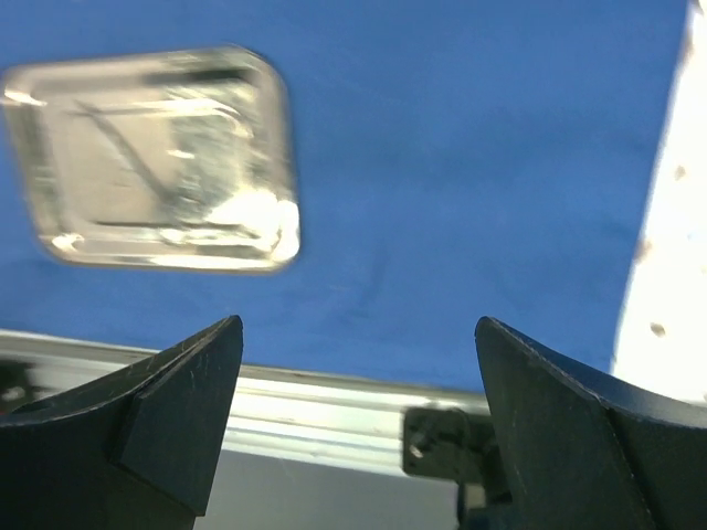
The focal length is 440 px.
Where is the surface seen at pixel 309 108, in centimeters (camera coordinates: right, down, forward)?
(-3.6, -11.2, 29.8)

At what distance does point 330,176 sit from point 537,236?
0.495 ft

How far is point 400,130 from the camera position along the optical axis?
29.1 cm

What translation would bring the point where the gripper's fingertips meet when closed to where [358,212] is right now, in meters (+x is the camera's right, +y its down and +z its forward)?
(-0.001, -0.061, 0.170)

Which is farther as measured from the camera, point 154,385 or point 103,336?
point 103,336

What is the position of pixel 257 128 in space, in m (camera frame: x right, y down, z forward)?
(-0.076, -0.104, 0.314)

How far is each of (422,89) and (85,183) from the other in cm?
28.9

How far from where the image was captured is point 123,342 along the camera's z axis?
42.1cm

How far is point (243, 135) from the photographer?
319 mm

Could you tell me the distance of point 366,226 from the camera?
0.32m

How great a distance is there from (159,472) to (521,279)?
0.28 meters

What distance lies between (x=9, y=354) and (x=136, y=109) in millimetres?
329

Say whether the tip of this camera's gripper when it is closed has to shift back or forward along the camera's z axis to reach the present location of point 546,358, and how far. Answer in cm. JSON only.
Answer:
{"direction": "back", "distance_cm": 4.9}

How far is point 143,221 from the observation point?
0.36 metres

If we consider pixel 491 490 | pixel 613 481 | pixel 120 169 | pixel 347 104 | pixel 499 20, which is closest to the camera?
pixel 613 481

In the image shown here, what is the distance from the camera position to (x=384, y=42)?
0.27 metres

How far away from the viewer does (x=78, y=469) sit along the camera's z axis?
0.06 metres

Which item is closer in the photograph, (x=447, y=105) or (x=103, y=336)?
(x=447, y=105)

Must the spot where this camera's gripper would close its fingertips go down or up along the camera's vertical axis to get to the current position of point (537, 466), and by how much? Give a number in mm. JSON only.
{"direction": "down", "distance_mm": 26}

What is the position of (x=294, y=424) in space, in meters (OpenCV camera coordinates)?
(-0.065, 0.146, 0.413)

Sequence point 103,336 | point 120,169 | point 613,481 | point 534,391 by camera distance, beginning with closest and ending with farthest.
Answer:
point 613,481 < point 534,391 < point 120,169 < point 103,336

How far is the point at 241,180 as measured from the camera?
0.33 metres

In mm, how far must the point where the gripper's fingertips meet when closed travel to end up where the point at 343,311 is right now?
205

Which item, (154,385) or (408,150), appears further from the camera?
(408,150)

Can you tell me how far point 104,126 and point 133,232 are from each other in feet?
0.29

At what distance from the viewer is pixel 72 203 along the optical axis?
0.38 metres

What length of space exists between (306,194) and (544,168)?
165mm
